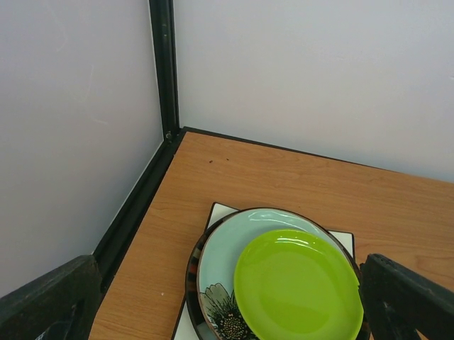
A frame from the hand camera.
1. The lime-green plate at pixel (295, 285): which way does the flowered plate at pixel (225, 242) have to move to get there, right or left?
right
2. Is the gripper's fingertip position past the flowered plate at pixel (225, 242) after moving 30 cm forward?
yes
